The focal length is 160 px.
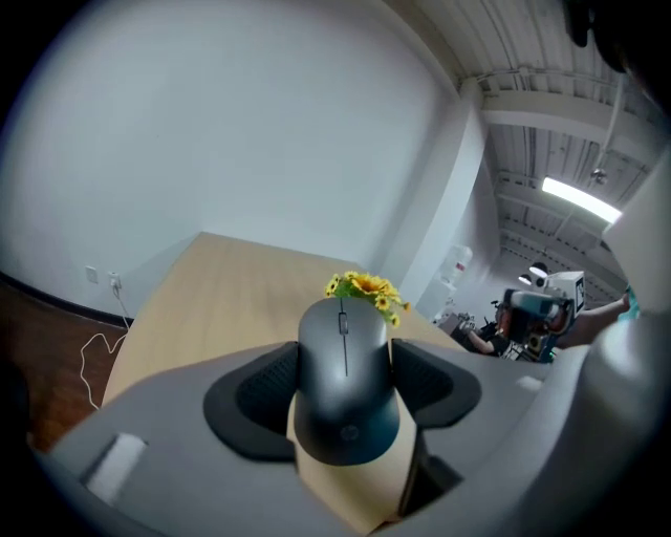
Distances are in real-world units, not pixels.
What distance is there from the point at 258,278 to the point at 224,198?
1.552ft

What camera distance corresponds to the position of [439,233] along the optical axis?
1176 millimetres

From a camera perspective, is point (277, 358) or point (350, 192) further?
point (350, 192)

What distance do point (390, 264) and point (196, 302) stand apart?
4.199 ft

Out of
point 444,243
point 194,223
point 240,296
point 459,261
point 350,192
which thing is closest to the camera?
point 240,296

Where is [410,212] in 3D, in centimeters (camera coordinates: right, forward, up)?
(59.1, 120.9, 45.1)

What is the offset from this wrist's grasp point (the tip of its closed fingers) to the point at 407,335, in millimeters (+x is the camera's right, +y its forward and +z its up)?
(236, 406, -191)

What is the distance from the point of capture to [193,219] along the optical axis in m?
0.58

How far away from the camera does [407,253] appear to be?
1197 millimetres

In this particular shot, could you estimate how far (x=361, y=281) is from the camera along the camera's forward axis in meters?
0.40

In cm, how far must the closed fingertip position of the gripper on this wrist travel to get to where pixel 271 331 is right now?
28.0

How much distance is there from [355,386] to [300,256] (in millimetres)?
787

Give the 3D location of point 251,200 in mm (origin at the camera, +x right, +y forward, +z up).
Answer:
(-431, 688, 325)

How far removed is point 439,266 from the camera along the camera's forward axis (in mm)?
1610

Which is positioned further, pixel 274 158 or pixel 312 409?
pixel 274 158

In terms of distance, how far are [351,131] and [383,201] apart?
1.673 feet

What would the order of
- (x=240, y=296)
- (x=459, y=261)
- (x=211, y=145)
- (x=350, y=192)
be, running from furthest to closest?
(x=459, y=261), (x=350, y=192), (x=211, y=145), (x=240, y=296)

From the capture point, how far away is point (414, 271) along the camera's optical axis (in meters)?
1.22

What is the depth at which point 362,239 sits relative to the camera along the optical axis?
1134mm

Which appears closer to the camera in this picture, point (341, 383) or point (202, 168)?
point (341, 383)

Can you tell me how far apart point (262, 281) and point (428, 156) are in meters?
1.51

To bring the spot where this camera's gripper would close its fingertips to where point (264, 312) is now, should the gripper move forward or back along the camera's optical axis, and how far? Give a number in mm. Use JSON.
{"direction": "forward", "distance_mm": 258}

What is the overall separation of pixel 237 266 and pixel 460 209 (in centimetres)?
170.6

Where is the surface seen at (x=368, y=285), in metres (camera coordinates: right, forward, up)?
(0.076, 0.399, -0.048)

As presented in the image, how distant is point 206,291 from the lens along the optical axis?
1.085ft

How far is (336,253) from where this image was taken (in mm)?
1075

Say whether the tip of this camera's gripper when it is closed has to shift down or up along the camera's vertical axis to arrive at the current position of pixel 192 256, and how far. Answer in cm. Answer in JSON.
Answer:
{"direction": "up", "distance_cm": 8.8}
